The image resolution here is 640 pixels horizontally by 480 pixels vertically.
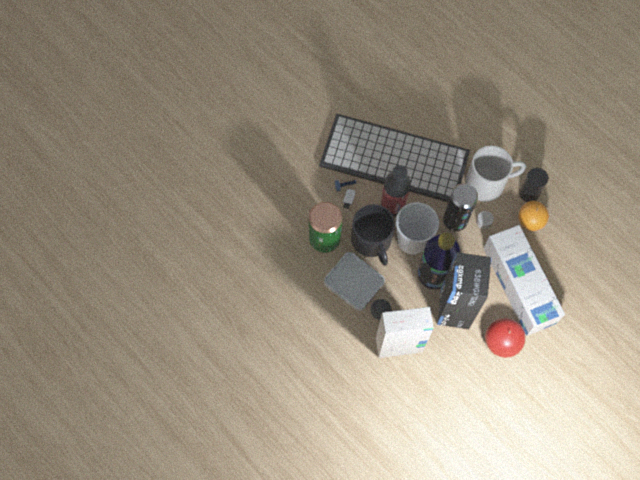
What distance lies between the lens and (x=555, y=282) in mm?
1906

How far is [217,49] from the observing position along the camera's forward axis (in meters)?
2.10

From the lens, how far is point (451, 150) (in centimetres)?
199.4

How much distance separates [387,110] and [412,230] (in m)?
0.29

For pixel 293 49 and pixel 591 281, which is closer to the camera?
pixel 591 281

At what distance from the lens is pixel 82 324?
186.6 cm

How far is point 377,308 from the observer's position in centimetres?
184.1

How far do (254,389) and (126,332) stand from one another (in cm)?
28.3

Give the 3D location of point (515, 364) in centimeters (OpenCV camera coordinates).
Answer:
(38.7, 24.7, 184.4)

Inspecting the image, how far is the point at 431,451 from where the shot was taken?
178.2 cm

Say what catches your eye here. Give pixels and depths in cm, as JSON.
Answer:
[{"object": "mug", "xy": [491, 169], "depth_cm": 199.3}, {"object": "ball", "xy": [380, 308], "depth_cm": 183.9}]

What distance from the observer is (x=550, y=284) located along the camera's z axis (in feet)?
6.23

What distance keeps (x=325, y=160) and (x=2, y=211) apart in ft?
2.25

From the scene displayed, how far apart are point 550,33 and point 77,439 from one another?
1.35 metres

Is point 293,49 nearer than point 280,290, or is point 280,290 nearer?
point 280,290

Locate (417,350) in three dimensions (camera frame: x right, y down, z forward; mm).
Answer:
(192, 217, 1829)

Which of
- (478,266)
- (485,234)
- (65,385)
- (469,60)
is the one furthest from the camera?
(469,60)

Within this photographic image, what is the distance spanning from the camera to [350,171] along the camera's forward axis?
1977mm
